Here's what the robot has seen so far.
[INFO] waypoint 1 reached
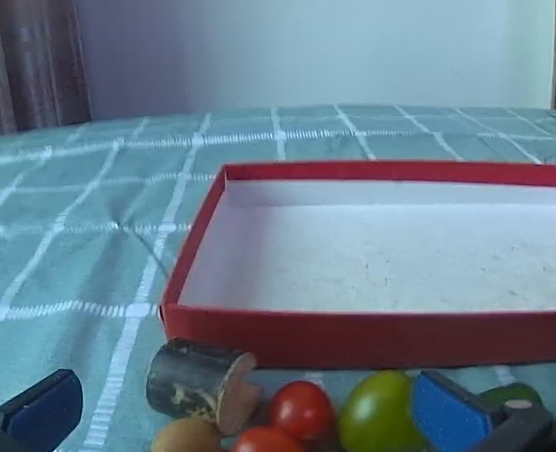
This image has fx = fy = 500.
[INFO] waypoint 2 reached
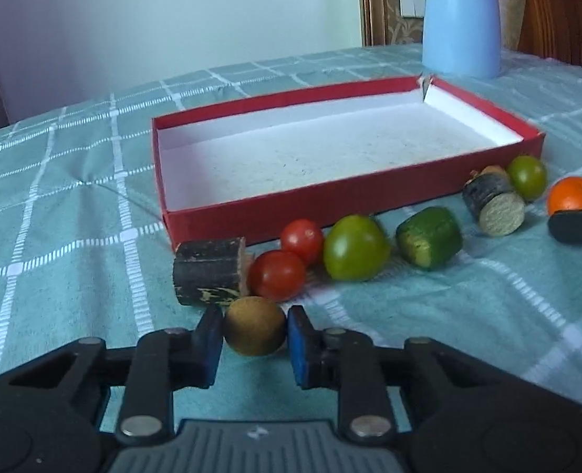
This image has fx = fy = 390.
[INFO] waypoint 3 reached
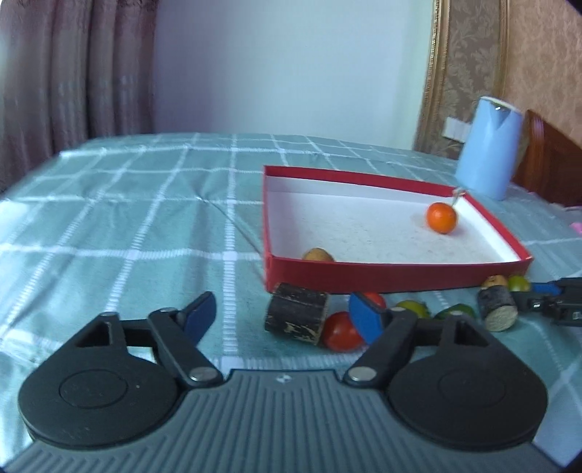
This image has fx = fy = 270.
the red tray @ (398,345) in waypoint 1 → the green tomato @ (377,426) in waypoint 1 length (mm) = 56
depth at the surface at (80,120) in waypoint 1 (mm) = 1342
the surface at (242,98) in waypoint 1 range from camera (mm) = 1257
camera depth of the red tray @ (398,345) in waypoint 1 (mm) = 211
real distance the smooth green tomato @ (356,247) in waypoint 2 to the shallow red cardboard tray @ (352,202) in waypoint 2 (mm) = 59
